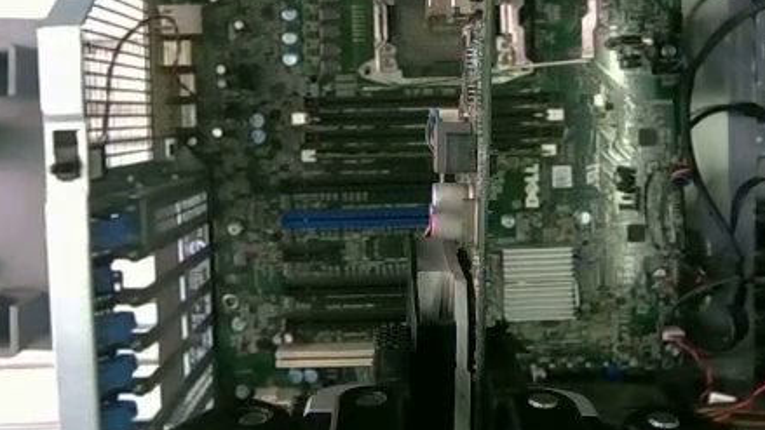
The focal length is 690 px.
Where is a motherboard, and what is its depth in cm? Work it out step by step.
Location: (328, 73)
Edge pixels: (202, 148), (675, 108)
Apparent size = √((675 − 202)² + (148 − 108)²) = 475 px
Physical size ≈ 28.5 cm
Depth = focal length × physical size / apparent size = 690 × 28.5 / 475 = 41.4 cm
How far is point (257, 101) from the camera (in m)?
0.41
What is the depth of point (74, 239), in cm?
26.2
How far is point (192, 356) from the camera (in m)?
0.37
